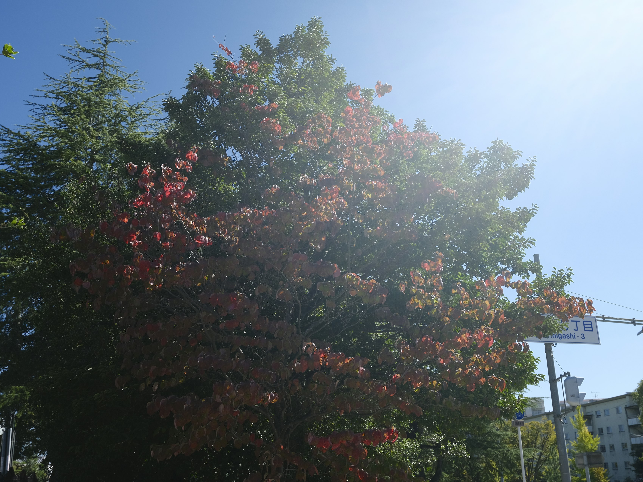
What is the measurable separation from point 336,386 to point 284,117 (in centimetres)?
580

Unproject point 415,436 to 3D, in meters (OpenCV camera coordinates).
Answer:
(3.30, 6.89, 17.48)

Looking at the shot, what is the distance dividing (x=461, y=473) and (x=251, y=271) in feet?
86.8

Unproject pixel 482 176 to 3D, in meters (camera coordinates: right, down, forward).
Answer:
(3.33, -1.32, 10.21)

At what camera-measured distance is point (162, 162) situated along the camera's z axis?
11631 millimetres

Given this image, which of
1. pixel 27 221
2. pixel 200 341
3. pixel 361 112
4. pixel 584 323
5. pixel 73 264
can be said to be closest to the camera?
pixel 73 264

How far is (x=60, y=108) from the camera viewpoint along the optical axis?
20.1m

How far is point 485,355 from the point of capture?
789 centimetres

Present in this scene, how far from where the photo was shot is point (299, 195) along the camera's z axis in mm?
9597

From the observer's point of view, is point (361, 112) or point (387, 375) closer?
point (387, 375)

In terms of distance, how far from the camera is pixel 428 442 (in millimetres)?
19646

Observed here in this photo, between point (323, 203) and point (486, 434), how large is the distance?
51.1ft

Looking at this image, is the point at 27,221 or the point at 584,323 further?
the point at 27,221

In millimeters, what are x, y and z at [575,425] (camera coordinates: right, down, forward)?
(25514, 18520, 49670)

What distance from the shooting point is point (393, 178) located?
1024 cm

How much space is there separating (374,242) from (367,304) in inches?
48.8

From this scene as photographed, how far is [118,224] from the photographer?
7.58m

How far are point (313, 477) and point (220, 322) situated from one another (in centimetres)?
404

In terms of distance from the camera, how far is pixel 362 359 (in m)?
7.06

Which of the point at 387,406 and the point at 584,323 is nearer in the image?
the point at 387,406

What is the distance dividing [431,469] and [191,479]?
48.0ft

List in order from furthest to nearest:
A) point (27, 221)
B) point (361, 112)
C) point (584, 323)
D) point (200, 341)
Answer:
point (27, 221) > point (584, 323) > point (361, 112) > point (200, 341)

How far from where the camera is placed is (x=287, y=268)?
7278mm
